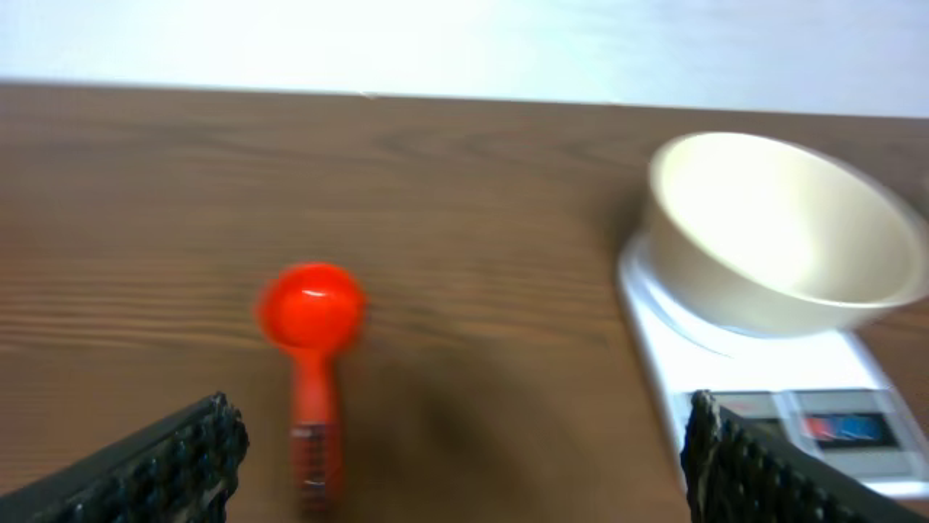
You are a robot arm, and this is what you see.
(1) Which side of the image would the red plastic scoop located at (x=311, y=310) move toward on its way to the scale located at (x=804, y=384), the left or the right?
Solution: right
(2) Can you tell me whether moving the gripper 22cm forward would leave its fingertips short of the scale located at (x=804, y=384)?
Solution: nope
